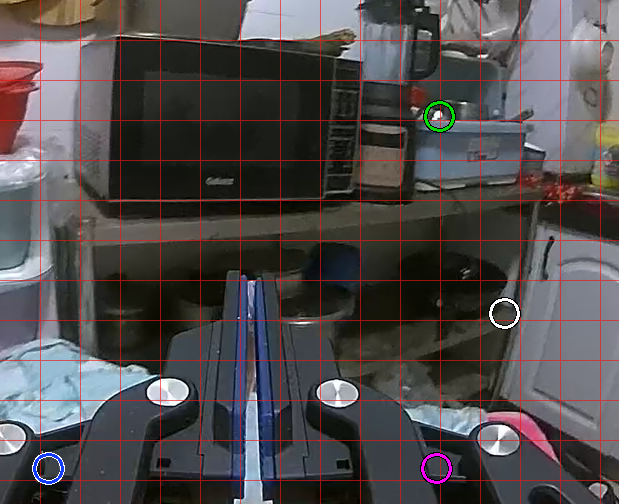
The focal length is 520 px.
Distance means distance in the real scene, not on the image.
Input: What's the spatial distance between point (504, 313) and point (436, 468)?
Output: 56.8 inches
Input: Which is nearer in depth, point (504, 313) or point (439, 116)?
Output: point (439, 116)
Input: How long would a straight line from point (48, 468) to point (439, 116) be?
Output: 46.8 inches
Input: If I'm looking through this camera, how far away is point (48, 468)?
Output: 2.8 inches
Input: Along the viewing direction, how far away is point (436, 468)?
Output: 3.0 inches
